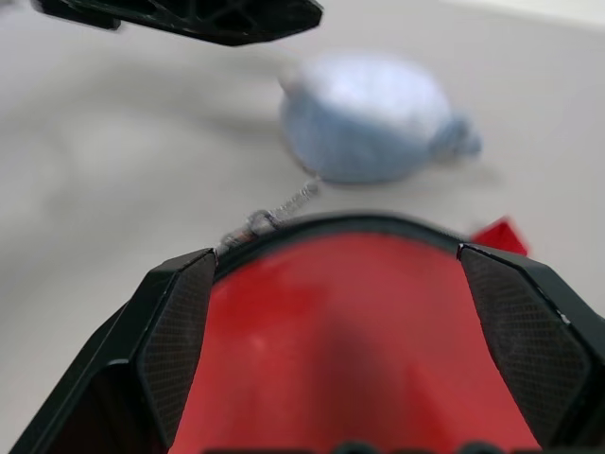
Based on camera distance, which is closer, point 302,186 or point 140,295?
point 140,295

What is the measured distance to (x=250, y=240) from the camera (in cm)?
18.7

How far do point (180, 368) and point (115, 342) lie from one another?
0.054ft

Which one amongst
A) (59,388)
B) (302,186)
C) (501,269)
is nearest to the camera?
(59,388)

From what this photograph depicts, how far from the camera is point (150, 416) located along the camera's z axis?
0.064 meters

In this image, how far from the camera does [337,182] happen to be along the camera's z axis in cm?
23.7

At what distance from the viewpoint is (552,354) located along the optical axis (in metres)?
0.066

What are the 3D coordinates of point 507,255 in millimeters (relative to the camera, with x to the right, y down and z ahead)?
(48, 7, 85)

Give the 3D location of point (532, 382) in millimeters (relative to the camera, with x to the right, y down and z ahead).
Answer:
(45, 30, 71)

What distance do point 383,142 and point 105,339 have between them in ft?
0.608

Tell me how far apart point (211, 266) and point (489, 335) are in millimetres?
71

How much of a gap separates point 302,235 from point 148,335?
0.128 meters

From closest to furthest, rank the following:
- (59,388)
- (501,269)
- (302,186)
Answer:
(59,388) → (501,269) → (302,186)

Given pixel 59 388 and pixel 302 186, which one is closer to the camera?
pixel 59 388

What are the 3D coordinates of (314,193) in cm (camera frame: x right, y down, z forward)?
(1.1, -2.1, 23.5)

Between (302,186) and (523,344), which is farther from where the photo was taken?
(302,186)

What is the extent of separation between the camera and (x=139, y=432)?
0.064 metres

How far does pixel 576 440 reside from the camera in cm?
6.1

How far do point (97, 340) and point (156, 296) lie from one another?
0.012 meters

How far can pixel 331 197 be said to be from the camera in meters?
0.232

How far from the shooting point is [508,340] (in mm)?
80

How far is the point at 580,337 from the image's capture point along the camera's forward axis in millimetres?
60
